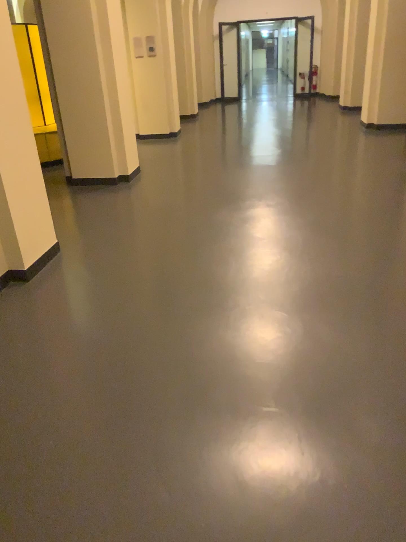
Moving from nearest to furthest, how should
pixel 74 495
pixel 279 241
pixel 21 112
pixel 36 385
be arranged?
1. pixel 74 495
2. pixel 36 385
3. pixel 21 112
4. pixel 279 241

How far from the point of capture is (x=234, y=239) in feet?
11.9

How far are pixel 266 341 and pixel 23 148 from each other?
6.72 ft

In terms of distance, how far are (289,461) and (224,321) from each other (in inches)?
39.6

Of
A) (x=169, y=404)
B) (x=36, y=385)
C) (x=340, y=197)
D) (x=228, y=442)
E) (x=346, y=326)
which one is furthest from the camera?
(x=340, y=197)

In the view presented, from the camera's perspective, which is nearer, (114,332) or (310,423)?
(310,423)

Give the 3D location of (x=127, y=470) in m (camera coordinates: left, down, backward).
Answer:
(0.28, 0.75, -1.64)

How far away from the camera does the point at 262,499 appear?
1504mm

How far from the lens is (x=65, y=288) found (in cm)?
306

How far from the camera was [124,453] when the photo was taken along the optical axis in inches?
67.5

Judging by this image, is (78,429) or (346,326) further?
(346,326)

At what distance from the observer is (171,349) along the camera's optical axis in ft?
7.61

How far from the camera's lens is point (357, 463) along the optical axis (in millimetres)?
1617

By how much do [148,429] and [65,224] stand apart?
2.80 meters

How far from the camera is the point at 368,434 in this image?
68.3 inches

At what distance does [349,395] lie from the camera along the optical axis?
193 cm

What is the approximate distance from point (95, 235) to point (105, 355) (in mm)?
1856

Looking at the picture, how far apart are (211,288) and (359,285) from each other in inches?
36.9

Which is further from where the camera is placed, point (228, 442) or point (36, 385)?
point (36, 385)

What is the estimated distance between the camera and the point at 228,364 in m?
2.18

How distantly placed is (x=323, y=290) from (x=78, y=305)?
60.9 inches

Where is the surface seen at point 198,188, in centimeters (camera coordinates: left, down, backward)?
(4, -85, -498)

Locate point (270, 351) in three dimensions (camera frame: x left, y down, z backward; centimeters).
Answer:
(-35, 44, -226)
